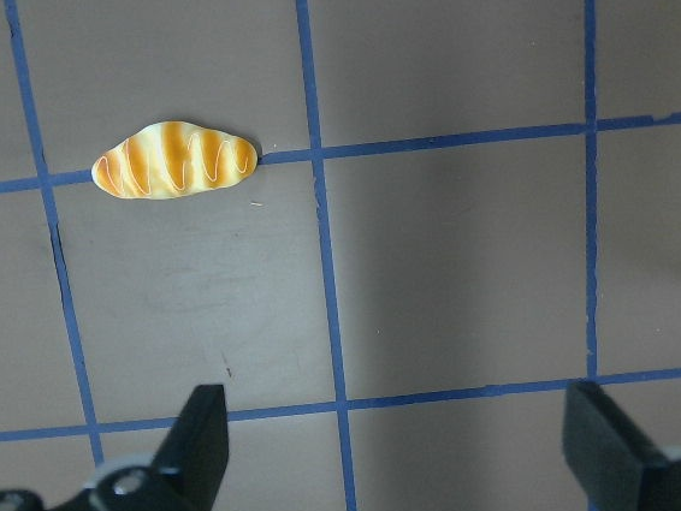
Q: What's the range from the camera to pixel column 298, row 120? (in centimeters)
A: I'd say 47.1 centimeters.
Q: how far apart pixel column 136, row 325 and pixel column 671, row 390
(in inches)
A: The distance is about 19.5 inches.
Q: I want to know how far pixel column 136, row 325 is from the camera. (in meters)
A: Roughly 0.509 meters from the viewpoint.
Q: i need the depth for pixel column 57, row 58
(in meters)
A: It's about 0.463 meters away.
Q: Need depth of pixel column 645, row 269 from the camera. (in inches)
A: Close to 19.4 inches.
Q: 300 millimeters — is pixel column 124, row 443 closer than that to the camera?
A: no
